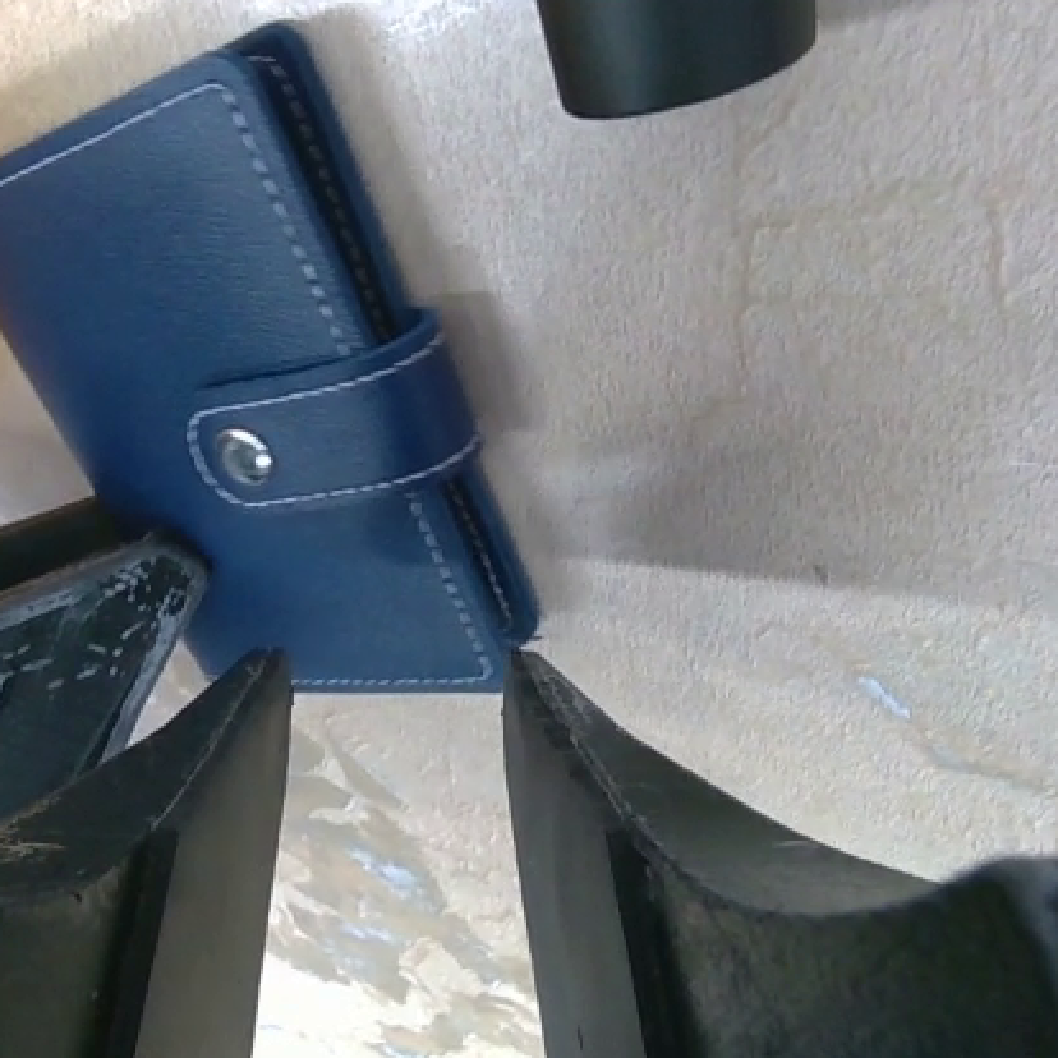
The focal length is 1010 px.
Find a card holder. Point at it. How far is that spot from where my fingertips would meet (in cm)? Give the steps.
Where the fingertips would meet: pixel (391, 670), depth ~ 14.9 cm
Card holder: pixel (180, 264), depth ~ 14.2 cm
Forward = object depth - fingertip depth = 14.2 - 14.9 = -0.7 cm
Right of the fingertips ~ -3.0 cm
Down from the fingertips ~ -5.8 cm
Straight-line distance = sqrt(forward**2 + right**2 + down**2) = sqrt((-0.7)**2 + (-3.0)**2 + (-5.8)**2) = 6.6 cm
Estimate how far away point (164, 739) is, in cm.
10.5
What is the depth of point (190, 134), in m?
0.129
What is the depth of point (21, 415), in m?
0.209
